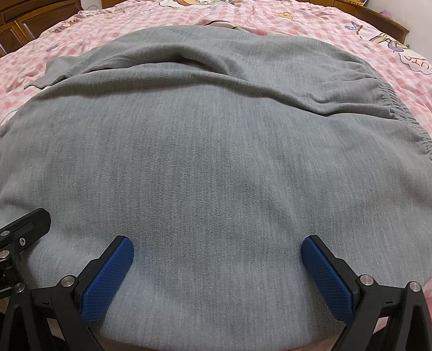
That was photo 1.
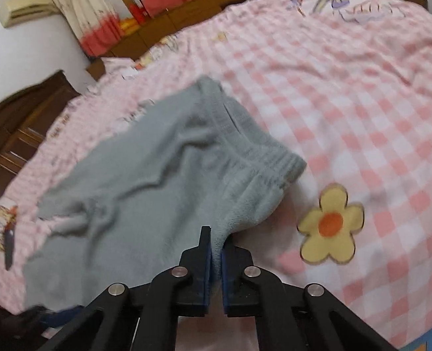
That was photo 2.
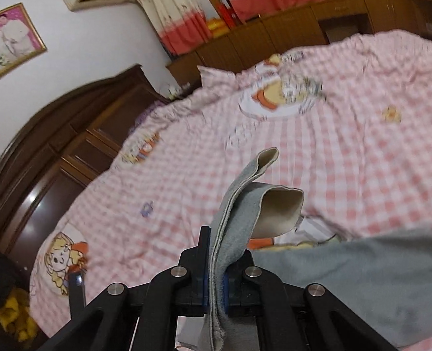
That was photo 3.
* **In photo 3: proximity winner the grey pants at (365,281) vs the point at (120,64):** the grey pants at (365,281)
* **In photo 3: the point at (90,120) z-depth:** 115 cm
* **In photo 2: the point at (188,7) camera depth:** 158 cm
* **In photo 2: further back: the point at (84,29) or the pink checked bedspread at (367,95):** the point at (84,29)
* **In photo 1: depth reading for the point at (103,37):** 34 cm
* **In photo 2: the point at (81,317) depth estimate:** 5 cm
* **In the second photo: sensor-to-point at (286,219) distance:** 13 cm
